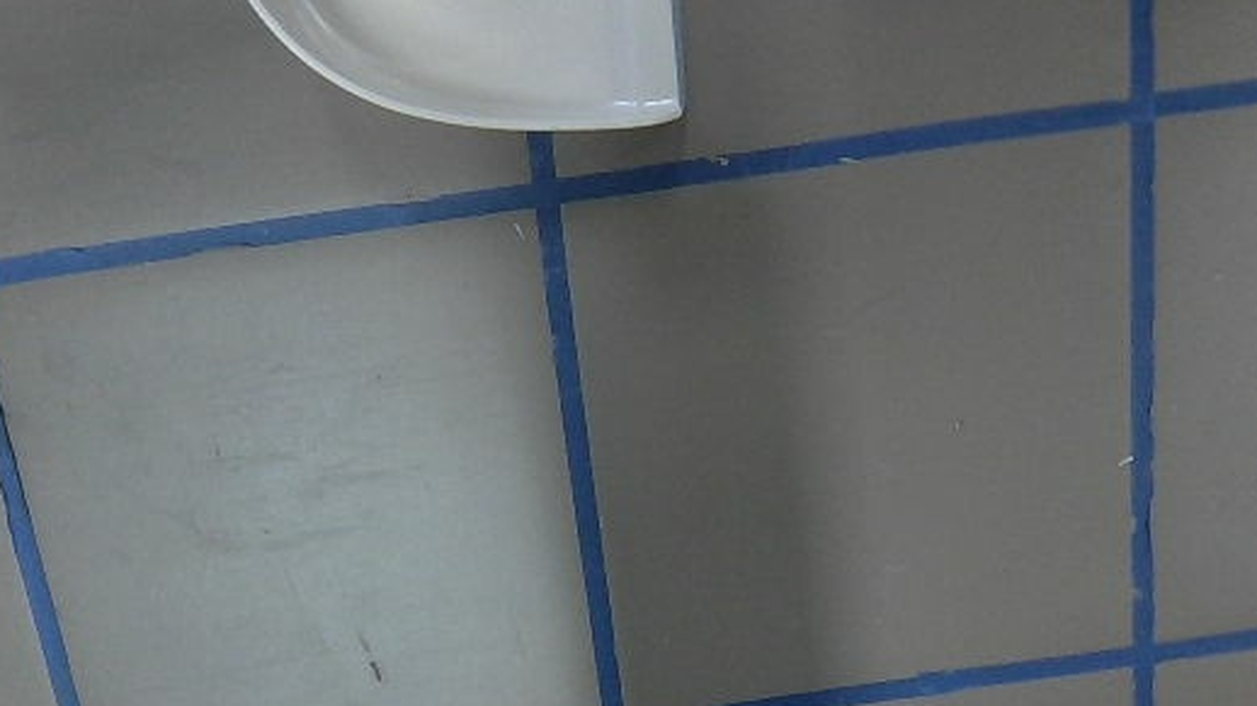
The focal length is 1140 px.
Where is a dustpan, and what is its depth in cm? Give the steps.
Location: (476, 20)
Endpoints: (265, 21), (673, 21)
Size in the image = 673 - 265 = 408 px
True size ≈ 15.4 cm
Depth = focal length · true size / size in the image = 1140 · 15.4 / 408 = 43.0 cm
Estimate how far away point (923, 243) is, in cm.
46.4
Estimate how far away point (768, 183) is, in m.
0.458
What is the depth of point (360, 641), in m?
0.503
